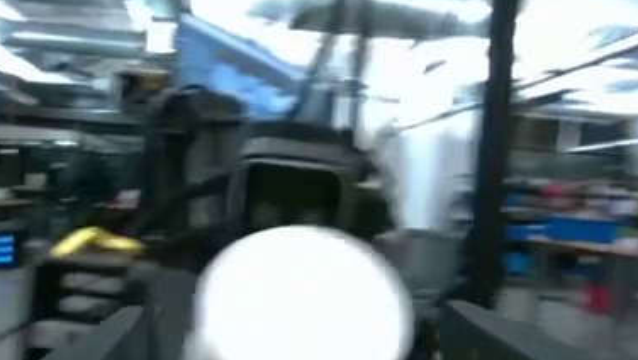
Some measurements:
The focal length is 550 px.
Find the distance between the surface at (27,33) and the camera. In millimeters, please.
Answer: Somewhere near 5198 mm.
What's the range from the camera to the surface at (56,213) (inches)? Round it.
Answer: Approximately 209 in.
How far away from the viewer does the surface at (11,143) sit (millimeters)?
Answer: Its depth is about 5150 mm.
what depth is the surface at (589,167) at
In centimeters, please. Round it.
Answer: I'd say 494 cm.
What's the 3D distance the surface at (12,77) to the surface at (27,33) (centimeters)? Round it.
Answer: Approximately 46 cm.
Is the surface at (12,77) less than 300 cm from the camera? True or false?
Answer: False
